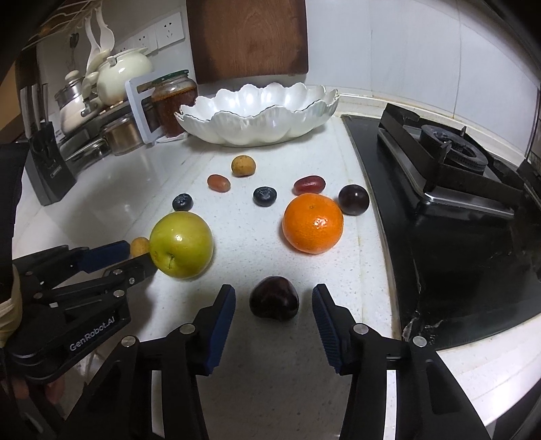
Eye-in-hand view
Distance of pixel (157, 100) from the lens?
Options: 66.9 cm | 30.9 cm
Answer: 30.9 cm
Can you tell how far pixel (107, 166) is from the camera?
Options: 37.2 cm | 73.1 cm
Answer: 37.2 cm
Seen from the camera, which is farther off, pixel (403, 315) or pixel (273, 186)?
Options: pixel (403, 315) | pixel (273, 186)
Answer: pixel (273, 186)
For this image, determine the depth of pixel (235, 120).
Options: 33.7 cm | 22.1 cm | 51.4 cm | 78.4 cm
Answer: 22.1 cm
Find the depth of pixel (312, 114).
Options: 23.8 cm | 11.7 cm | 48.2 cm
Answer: 23.8 cm
